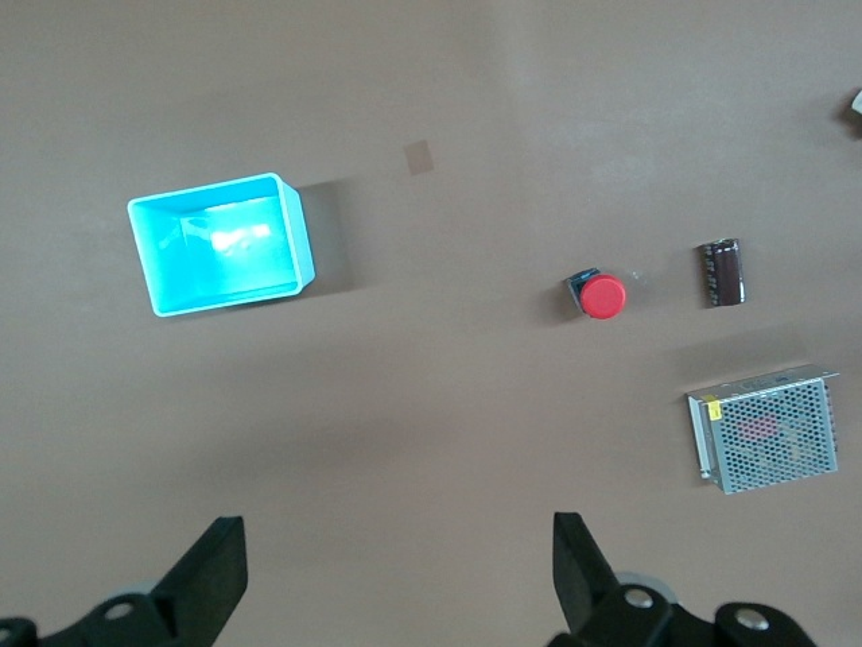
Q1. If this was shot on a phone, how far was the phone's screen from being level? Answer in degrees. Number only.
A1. 10

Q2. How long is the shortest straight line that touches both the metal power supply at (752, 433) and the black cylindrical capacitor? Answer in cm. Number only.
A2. 7.8

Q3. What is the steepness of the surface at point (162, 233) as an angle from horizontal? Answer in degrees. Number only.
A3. 85

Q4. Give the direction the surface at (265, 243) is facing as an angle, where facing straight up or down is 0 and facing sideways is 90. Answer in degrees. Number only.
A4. 1

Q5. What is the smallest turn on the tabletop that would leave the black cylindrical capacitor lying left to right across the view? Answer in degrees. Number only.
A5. 80

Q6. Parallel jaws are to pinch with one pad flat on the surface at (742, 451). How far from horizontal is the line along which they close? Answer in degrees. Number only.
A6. 90

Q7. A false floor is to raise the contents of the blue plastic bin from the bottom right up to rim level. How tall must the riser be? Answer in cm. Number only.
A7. 6.7

